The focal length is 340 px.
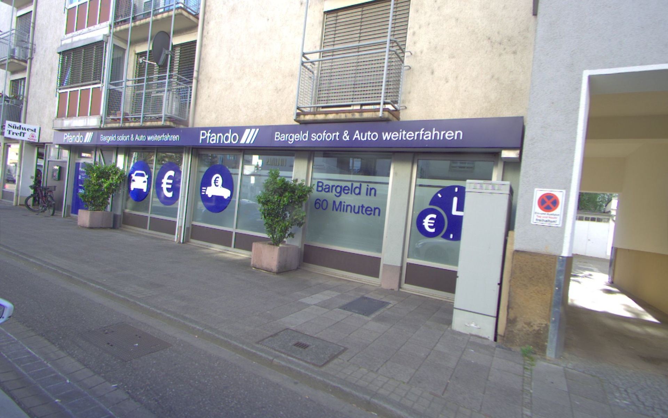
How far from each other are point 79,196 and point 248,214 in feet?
18.9

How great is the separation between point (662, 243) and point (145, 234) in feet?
43.2

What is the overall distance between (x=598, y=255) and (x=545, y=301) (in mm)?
25673

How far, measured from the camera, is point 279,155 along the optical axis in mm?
8882

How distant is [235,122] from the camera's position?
331 inches

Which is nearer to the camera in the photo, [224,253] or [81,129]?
[224,253]

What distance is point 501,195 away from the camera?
4.23 metres

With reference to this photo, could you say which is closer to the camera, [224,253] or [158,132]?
[224,253]

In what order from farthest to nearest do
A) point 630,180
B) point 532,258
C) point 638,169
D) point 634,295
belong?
point 630,180 > point 638,169 > point 634,295 > point 532,258

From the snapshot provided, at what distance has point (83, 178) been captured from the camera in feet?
39.5

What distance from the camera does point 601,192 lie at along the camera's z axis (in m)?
12.0

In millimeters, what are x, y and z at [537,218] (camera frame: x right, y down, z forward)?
(2326, 7, 3961)

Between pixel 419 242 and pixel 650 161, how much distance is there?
7.71 m

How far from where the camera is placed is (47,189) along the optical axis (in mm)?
13341

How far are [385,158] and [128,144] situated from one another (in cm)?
741

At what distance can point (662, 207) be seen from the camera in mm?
7926

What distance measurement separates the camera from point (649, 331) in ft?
18.5

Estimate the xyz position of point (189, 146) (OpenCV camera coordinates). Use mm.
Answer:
(-3582, -1706, 8437)

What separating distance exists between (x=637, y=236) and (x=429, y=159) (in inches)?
305

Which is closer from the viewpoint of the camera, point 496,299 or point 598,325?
point 496,299

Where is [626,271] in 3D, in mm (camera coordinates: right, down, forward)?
(8920, 1568, 10525)

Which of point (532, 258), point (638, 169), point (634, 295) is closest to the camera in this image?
point (532, 258)

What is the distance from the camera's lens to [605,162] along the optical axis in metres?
11.9
